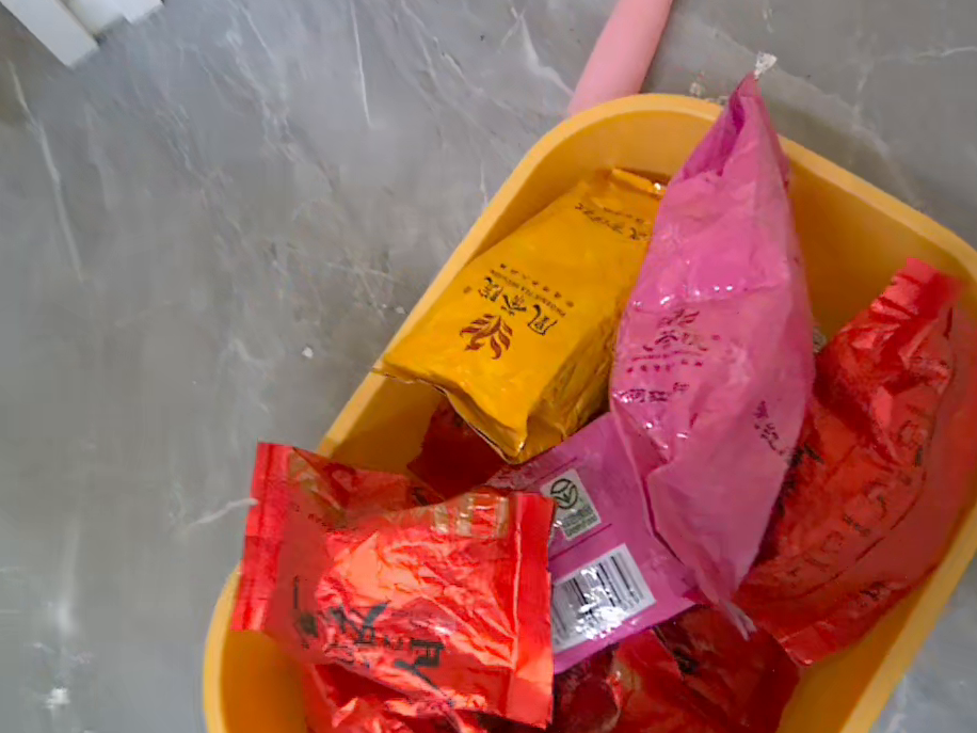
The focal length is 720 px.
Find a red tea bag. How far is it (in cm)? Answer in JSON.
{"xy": [389, 584], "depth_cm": 18.6}
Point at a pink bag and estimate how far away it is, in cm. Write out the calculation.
Location: (717, 325)
Edges: (674, 552), (766, 111)
Apparent span = √((766 − 674)² + (552 − 111)²) = 450 px
Real span ≈ 11.2 cm
Depth = focal length × real span / apparent span = 720 × 11.2 / 450 = 17.9 cm
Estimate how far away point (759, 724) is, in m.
0.212
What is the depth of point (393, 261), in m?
0.305
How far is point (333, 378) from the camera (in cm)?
29.7
